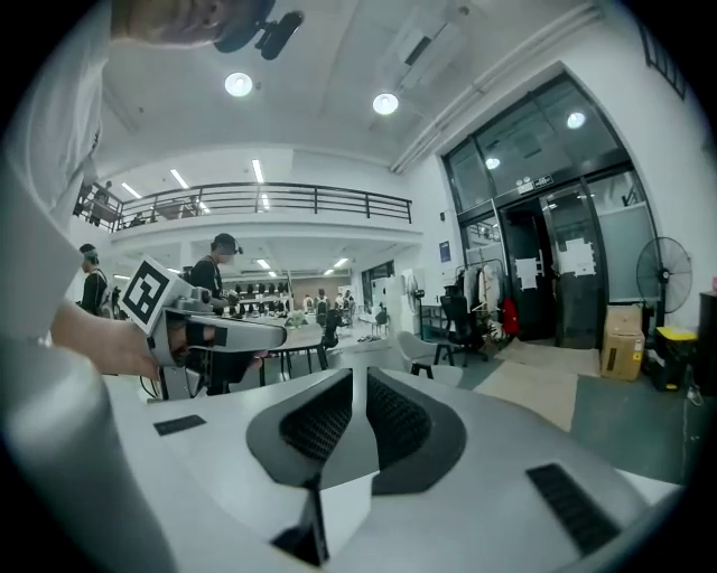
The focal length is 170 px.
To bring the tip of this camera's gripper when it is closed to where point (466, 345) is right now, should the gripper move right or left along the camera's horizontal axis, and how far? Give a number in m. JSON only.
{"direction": "right", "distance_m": 1.802}

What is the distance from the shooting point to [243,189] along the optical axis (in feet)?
9.893

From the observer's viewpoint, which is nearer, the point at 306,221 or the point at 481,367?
the point at 481,367

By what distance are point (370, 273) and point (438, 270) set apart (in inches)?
104.73

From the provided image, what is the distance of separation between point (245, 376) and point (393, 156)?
630.5cm

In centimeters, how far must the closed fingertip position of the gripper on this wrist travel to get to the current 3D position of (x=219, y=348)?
13.7

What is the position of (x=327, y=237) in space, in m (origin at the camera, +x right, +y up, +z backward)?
(-0.656, 1.024, -3.461)

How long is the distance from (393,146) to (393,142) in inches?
3.87

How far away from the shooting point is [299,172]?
3.489 metres

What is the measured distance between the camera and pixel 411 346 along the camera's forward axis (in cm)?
139.7

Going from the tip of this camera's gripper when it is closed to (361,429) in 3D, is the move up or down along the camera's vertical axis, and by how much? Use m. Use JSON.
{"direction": "down", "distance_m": 1.172}

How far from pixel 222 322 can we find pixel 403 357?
1.255 metres

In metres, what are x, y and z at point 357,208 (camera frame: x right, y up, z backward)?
(-0.022, 1.935, -3.994)

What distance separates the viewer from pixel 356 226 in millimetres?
3620

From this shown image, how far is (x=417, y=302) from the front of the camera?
4092 mm

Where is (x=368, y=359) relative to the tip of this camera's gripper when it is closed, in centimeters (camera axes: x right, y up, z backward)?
(16.9, -124.3, -273.0)

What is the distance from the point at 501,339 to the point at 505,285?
953 mm

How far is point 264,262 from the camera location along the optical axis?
182.05 inches

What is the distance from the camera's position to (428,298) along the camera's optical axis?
4.110 m

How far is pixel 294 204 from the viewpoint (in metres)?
3.424

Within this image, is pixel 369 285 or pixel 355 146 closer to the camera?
pixel 355 146

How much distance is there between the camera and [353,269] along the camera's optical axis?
6.075 metres

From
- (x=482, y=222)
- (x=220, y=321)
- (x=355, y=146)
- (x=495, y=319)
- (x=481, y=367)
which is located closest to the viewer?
(x=220, y=321)

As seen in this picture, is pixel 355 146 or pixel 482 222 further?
pixel 355 146

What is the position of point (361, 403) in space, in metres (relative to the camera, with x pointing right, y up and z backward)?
(0.026, -1.241, -1.582)

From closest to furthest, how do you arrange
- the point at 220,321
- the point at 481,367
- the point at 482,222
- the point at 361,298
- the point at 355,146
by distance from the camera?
the point at 220,321 → the point at 481,367 → the point at 482,222 → the point at 355,146 → the point at 361,298

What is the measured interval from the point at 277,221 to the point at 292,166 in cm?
172.3
